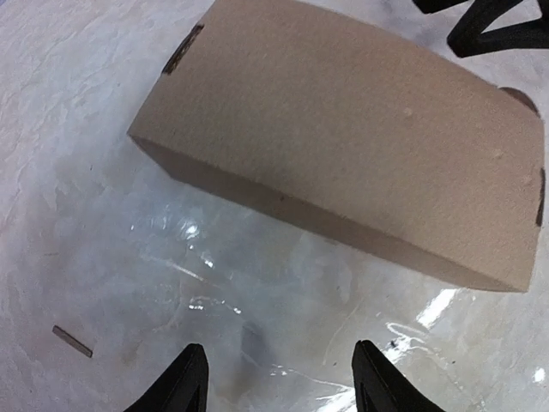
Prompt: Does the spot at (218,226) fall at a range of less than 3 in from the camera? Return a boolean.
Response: false

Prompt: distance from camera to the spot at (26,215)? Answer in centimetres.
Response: 15.3 cm

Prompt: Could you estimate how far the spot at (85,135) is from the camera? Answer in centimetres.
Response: 16.5 cm

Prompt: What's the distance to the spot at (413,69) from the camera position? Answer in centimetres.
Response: 11.2 cm

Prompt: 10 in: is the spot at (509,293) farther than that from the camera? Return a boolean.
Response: false

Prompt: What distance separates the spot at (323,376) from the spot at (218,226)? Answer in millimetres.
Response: 95 mm

